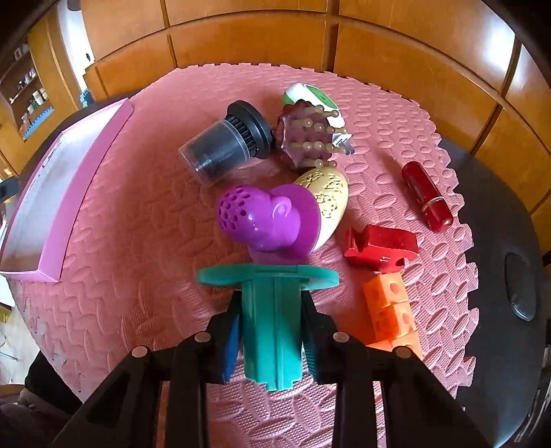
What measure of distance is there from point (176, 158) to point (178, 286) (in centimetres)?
13.3

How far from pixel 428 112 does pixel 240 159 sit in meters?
0.431

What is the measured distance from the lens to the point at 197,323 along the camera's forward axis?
0.393 feet

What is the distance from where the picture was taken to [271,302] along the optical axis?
0.095 metres

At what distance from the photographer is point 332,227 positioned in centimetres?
12.9

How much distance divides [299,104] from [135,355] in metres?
0.180

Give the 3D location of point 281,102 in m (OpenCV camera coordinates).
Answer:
(0.013, -0.183, 0.238)

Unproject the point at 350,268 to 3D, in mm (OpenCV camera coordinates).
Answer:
(54, 19, 137)

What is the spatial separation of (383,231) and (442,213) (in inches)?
3.21

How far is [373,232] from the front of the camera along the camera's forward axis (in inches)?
4.46

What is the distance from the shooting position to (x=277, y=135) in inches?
5.53

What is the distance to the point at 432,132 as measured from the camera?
23.3 centimetres

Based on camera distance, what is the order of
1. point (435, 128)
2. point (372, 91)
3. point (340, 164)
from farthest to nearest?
point (372, 91)
point (435, 128)
point (340, 164)

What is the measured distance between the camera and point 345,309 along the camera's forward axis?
0.124m

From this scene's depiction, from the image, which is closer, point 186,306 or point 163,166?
point 186,306

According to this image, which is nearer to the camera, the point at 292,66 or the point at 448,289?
the point at 448,289

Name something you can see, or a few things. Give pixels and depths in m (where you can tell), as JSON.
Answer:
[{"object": "red tube", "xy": [427, 196], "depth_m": 0.143}, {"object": "pink foam mat", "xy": [138, 276], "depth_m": 0.132}, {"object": "box", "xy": [86, 179]}, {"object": "maroon pegged brush", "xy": [307, 134], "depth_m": 0.142}, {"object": "dark table", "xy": [499, 207]}, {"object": "red block", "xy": [379, 245], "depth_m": 0.109}]

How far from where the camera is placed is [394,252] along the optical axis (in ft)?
0.360
